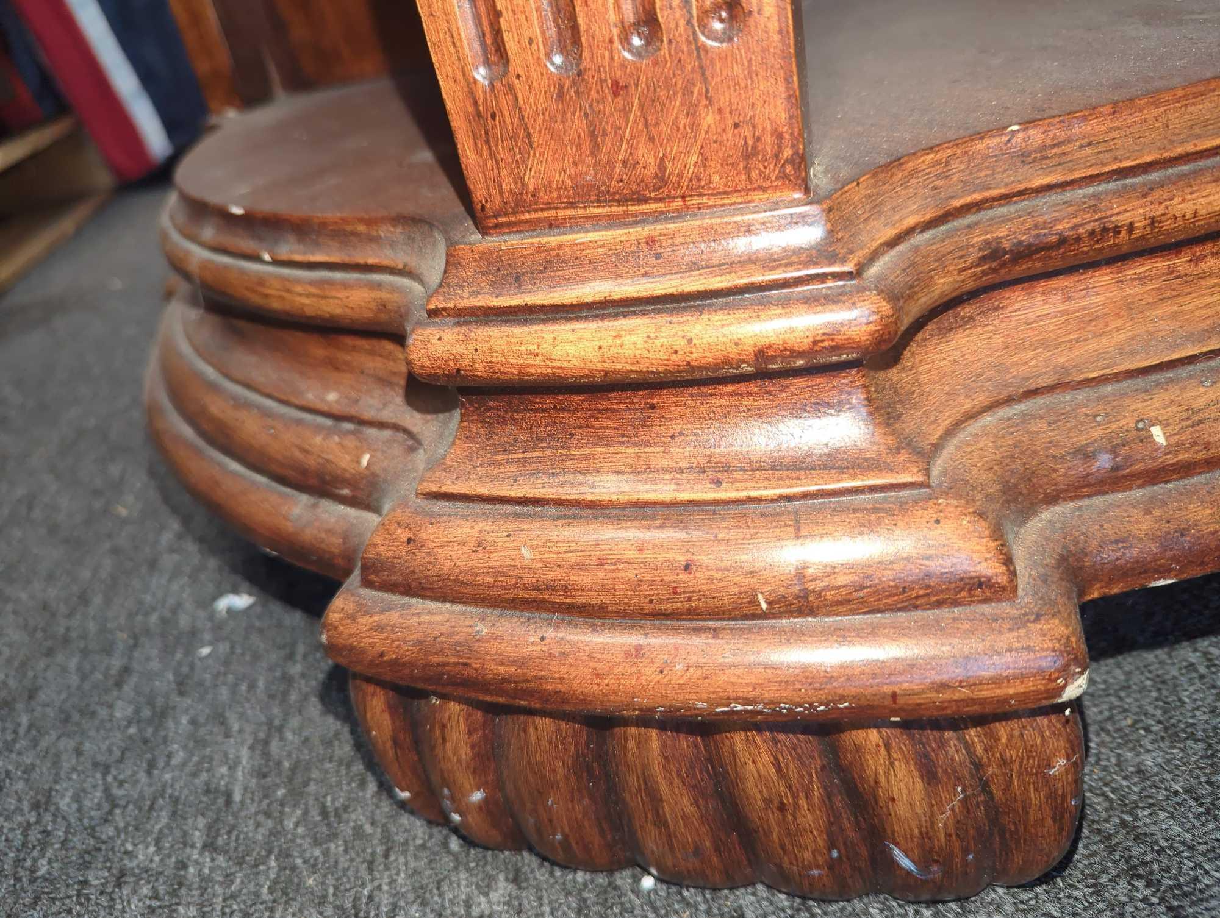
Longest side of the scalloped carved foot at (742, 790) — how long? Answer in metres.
~0.130 metres
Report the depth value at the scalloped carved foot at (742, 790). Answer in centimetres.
~29.1 centimetres
